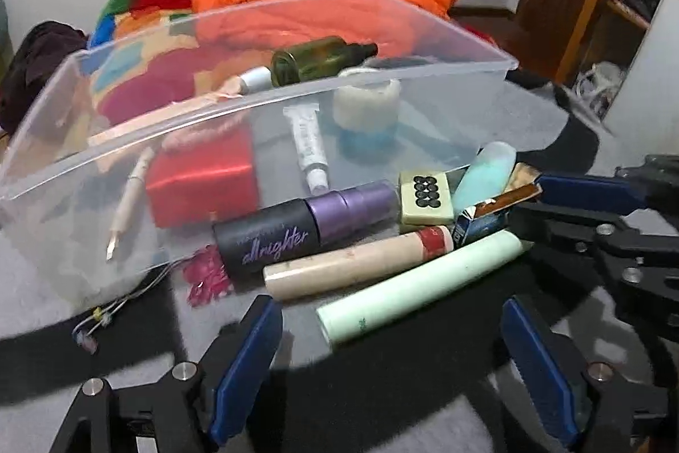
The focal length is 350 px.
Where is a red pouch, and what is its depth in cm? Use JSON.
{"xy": [201, 181], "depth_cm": 12.7}
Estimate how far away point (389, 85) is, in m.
0.14
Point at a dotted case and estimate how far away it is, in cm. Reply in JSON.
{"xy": [426, 196], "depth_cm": 17.2}
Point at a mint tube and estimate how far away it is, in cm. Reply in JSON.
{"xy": [421, 285], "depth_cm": 13.8}
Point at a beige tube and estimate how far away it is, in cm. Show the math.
Location: (358, 262)
Opposite edges: (265, 287), (446, 244)
Size in pixels = sqrt((446 - 265)**2 + (287 - 244)**2) = 186 px
Physical size ~ 8.0 cm
Distance from the camera = focal length * physical size / size in pixels = 350 * 8.0 / 186 = 15.1 cm
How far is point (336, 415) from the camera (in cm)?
11.0
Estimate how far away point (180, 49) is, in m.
0.20
